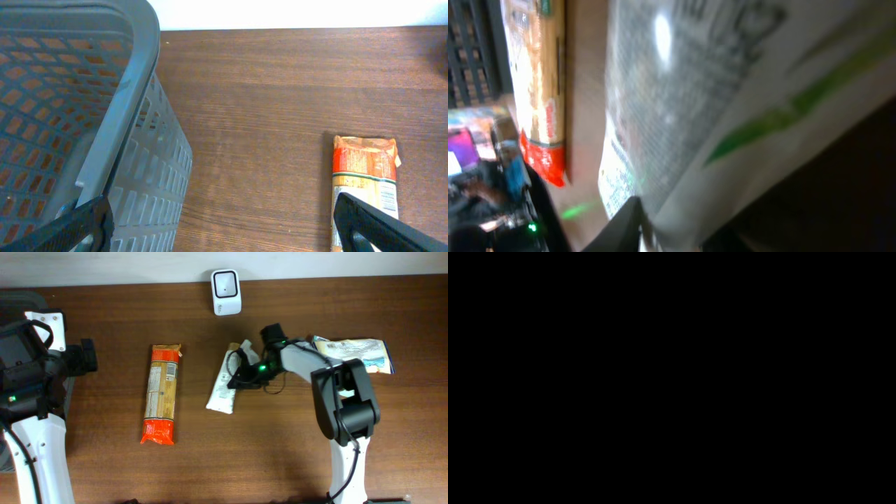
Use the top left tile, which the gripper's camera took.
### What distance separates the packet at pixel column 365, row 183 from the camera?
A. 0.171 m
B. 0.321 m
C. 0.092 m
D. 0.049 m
B

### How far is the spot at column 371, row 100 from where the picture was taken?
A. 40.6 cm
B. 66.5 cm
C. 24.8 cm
A

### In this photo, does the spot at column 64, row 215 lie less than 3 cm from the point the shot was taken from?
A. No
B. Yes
A

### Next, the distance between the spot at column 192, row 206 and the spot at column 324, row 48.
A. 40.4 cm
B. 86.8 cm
A

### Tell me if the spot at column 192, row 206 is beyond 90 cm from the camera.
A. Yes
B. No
B

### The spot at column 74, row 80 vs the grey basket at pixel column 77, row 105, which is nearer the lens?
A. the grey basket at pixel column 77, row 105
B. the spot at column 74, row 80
B

